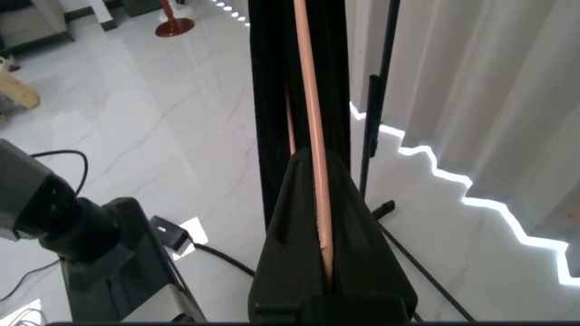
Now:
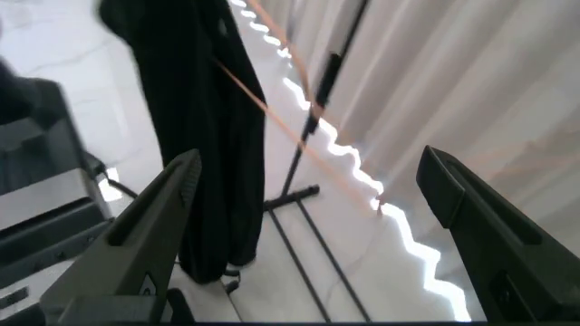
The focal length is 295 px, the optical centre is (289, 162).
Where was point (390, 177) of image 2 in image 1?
[476, 169]
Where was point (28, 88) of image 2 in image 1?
[112, 214]
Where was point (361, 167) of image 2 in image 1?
[438, 165]
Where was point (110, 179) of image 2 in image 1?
[195, 243]
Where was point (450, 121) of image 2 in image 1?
[532, 92]
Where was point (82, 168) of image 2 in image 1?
[172, 283]
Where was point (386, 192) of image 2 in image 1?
[476, 185]
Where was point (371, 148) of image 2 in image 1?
[443, 144]
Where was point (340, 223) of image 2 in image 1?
[431, 233]
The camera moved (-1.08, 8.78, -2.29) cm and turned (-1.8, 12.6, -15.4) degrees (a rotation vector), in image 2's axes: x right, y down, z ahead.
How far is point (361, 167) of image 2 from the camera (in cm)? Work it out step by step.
In image 1: (438, 165)
Lens distortion: small
Without the rotation = (438, 165) rotated by (1.8, -12.6, 15.4) degrees = (360, 184)
Disparity in y = 184 − 167 = 17 px
Pixels from centre = 184 − 162 = 22 px
Depth = (focal length × move down − pixels from centre × move ahead) / disparity = (295 × 8.78 − 22 × (-2.29)) / 17 = (2590.1 − (-50.38)) / 17 = 2640.48 / 17 = 155.3 cm
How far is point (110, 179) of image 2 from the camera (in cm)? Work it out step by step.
In image 1: (195, 243)
Lens distortion: small
Without the rotation = (195, 243) rotated by (1.8, -12.6, 15.4) degrees = (99, 202)
Disparity in y = 202 − 179 = 23 px
Pixels from centre = 202 − 162 = 40 px
Depth = (focal length × move down − pixels from centre × move ahead) / disparity = (295 × 8.78 − 40 × (-2.29)) / 23 = (2590.1 − (-91.6)) / 23 = 2681.7 / 23 = 116.6 cm
